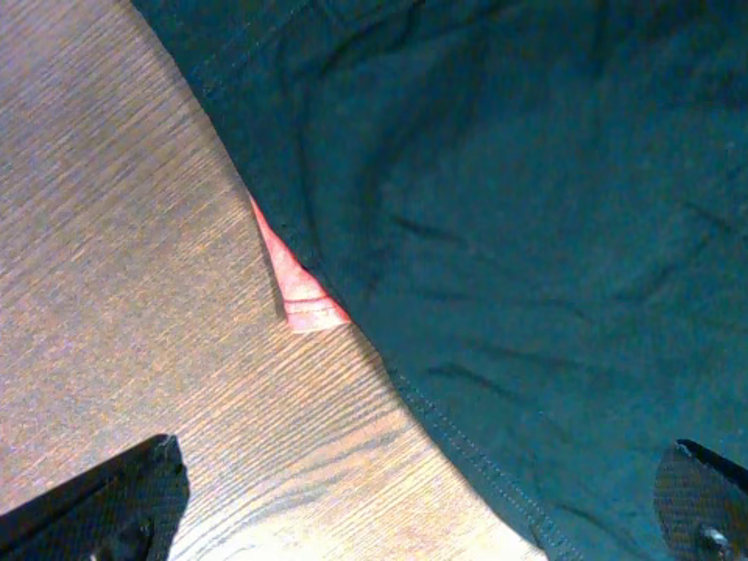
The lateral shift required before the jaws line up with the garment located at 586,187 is 7.5 cm to the right.
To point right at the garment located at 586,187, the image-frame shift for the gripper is up.
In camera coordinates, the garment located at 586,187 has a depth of 23.3 cm.
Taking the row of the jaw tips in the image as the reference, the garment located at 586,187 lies above it.
